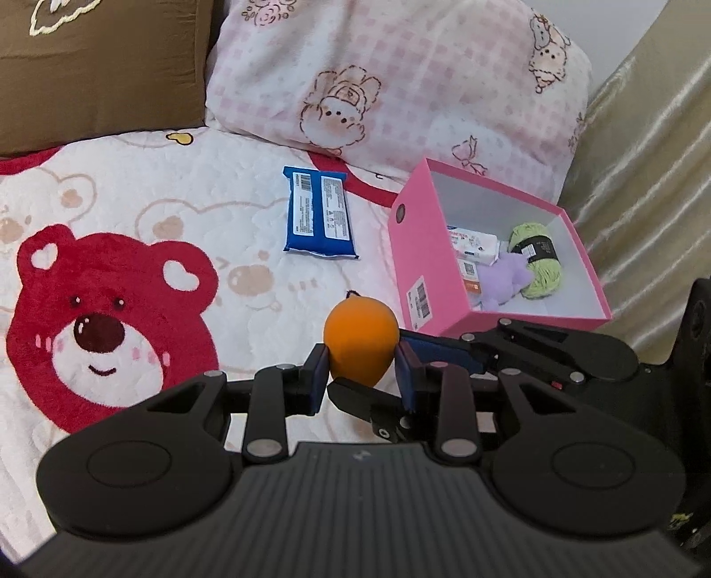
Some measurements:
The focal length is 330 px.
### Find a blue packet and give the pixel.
[321, 214]

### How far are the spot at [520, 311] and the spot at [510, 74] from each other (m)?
0.36

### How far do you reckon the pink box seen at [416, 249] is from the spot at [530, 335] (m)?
0.21

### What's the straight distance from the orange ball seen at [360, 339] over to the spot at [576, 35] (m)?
0.86

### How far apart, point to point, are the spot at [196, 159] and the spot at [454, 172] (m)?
0.32

